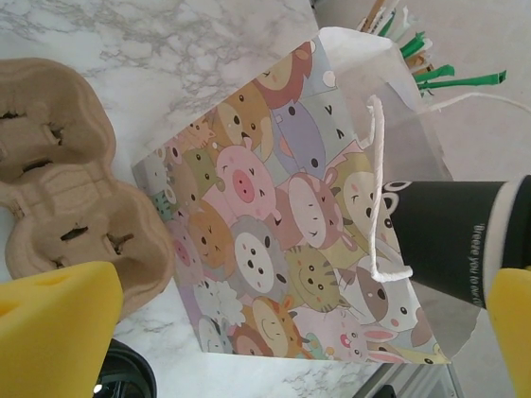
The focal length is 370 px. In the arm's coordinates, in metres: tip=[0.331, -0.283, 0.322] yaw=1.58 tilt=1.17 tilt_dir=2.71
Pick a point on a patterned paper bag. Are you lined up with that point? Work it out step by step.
Patterned paper bag: at (259, 190)
Spot straight below the gripper: (29, 326)
Offset right in the picture: about 0.085 m
Offset up in the picture: about 0.093 m
Picture right, in the arm's axes = (cos(yaw), sin(yaw)) = (cos(1.58), sin(1.58)) = (-0.009, 1.000)
Picture up, in the arm's axes = (-sin(yaw), cos(yaw)) = (-1.000, -0.009)
Move = offset right * picture right + offset up * picture up = 0.085 * (-0.009, 1.000) + 0.093 * (-1.000, -0.009) = (-0.094, 0.084) m
Target = tip + move = (0.331, -0.283) + (-0.094, 0.084) = (0.237, -0.199) m
Distance to move = sqrt((-0.094)^2 + 0.084^2) = 0.126 m
Lined up (within 0.02 m)? 0.126 >= 0.02, so no
